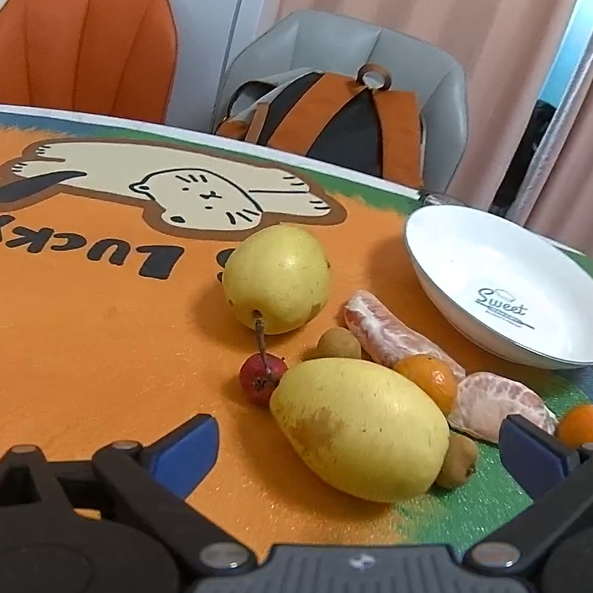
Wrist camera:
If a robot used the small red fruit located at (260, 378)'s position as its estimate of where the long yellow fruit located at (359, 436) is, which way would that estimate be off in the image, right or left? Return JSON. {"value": "left"}
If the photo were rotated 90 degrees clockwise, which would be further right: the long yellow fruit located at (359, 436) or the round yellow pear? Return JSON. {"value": "the round yellow pear"}
